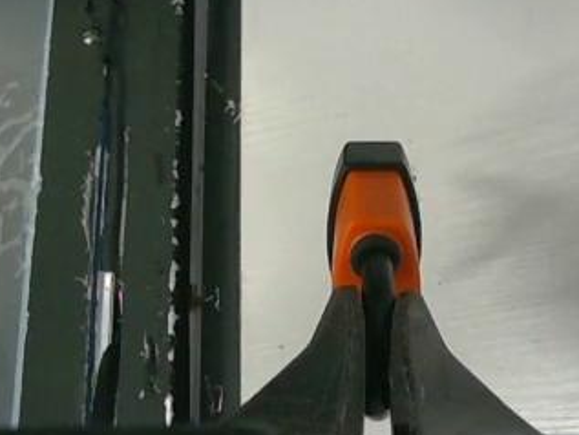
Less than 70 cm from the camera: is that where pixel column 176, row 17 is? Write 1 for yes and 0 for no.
1
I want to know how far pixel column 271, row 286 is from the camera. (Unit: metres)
around 0.355 m
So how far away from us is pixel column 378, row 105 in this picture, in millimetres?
around 341 mm
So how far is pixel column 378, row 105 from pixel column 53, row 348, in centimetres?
around 24.0 cm
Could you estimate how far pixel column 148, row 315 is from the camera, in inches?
around 15.8 in
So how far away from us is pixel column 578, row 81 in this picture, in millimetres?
around 283 mm
